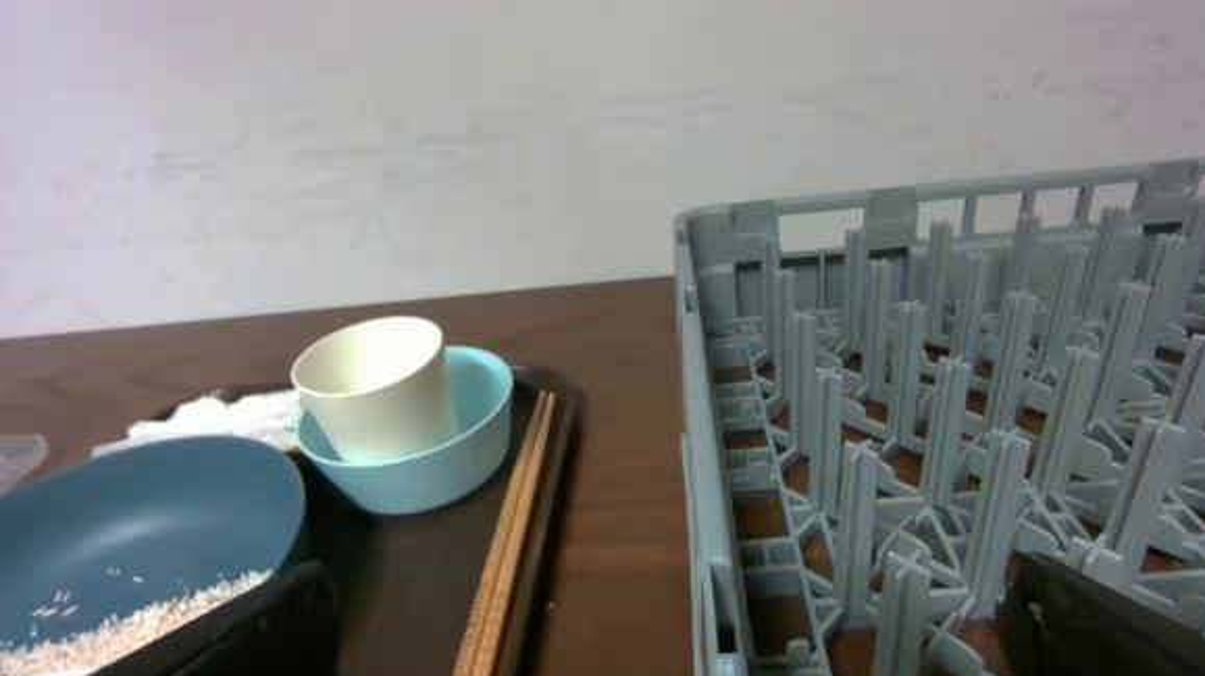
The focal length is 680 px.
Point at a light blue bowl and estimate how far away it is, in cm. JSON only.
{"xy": [408, 485], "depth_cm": 34.5}
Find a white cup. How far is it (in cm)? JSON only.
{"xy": [396, 346], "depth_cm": 36.5}
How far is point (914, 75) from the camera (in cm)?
53.7
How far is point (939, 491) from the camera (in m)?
0.310
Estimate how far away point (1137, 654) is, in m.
0.066
